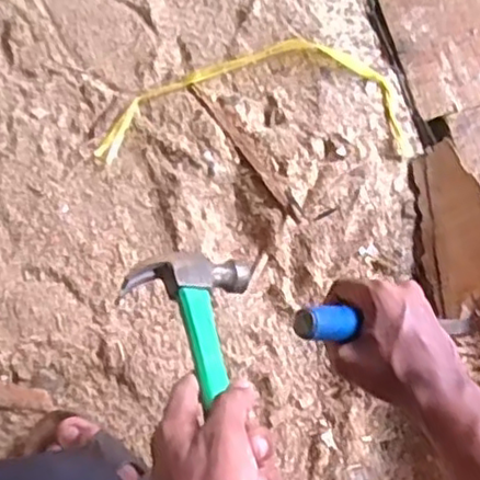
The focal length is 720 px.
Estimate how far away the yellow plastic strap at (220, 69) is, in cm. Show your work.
Endpoints: (93, 151), (412, 145)
Real span: about 33.2 cm
Span in pixels = sqrt((412 - 93)^2 + (151 - 145)^2) = 319 px
Depth = focal length * real span / span in pixels = 720 * 33.2 / 319 = 74.9 cm
